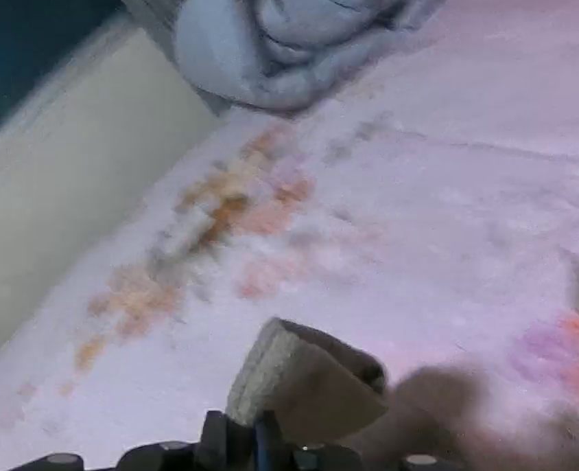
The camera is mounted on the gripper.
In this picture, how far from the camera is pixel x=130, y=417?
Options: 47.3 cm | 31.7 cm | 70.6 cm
47.3 cm
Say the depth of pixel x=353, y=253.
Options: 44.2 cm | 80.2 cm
44.2 cm
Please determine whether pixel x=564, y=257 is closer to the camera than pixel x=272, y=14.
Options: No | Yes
Yes
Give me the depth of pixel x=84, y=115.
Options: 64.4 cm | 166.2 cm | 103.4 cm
166.2 cm
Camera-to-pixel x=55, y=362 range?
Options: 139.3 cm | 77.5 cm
77.5 cm
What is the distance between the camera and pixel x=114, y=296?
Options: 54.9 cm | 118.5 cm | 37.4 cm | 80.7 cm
80.7 cm
